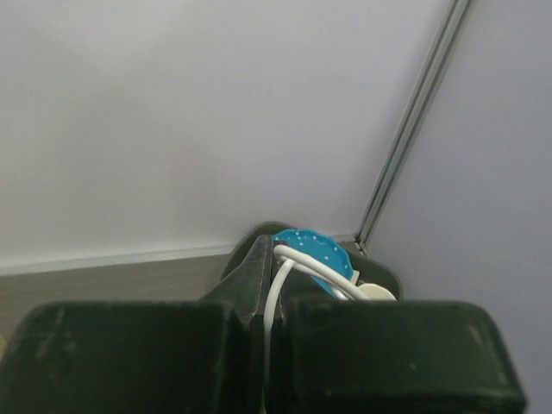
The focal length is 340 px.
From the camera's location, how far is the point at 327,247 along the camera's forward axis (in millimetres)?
743

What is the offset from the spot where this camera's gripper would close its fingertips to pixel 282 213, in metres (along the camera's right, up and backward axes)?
(0.015, 0.002, -0.653)

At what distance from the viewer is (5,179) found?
0.571m

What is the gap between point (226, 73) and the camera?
1.834ft

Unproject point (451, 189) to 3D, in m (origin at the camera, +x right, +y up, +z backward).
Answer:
(0.320, 0.032, -0.618)

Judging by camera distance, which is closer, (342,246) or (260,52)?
(260,52)

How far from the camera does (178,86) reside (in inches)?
21.74

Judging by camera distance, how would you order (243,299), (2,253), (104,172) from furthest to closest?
(2,253), (104,172), (243,299)

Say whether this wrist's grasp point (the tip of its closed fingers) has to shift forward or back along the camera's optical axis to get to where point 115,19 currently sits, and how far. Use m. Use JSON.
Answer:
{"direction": "forward", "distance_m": 0.320}

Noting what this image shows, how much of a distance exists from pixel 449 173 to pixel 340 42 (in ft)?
1.010

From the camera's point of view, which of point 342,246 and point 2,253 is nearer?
point 2,253

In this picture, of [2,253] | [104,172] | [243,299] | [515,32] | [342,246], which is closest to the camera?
[243,299]

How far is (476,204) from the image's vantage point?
0.569 metres

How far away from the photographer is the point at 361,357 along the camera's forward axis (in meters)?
0.031

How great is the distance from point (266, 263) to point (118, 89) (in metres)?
0.527

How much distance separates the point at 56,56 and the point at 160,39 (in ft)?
0.487

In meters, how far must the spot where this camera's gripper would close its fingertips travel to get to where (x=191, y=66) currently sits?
0.477

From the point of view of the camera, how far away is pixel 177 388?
0.030 m

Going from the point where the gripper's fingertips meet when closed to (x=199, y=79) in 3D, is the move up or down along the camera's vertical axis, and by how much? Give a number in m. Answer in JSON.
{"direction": "up", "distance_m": 0.227}

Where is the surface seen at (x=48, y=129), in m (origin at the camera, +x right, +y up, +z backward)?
(-0.369, 0.124, -0.539)

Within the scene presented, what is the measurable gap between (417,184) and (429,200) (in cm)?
4.7

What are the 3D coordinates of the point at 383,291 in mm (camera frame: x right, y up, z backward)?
(195, -156, -621)

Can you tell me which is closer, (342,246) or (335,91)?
(335,91)

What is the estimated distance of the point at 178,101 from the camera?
1.861ft

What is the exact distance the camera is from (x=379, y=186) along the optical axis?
2.666ft

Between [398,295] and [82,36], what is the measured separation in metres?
0.712

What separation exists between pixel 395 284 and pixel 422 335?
0.733 meters
